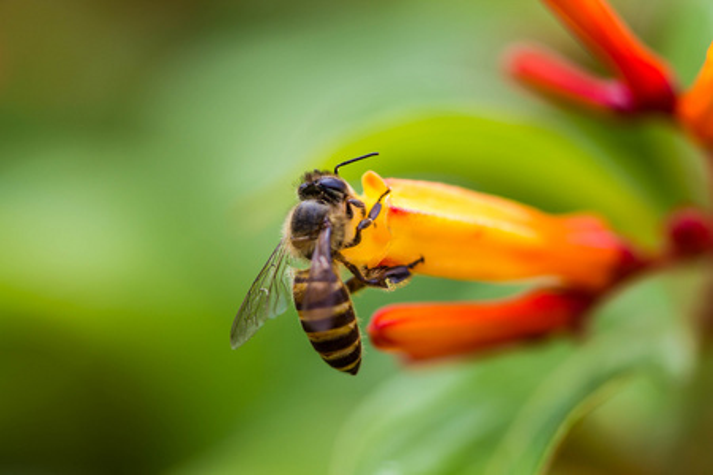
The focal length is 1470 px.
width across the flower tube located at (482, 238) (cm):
0.5
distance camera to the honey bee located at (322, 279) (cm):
8.0
